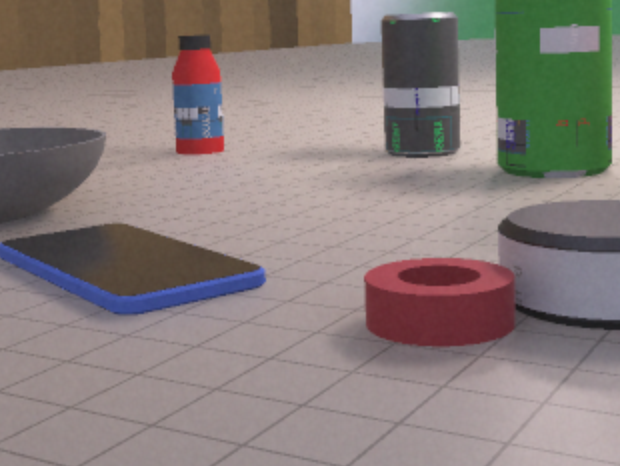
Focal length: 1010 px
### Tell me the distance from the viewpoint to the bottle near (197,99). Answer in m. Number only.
0.928

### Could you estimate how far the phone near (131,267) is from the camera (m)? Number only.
0.472

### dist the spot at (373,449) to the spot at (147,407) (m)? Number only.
0.078

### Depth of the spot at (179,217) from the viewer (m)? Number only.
0.635

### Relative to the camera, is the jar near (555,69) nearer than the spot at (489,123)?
yes

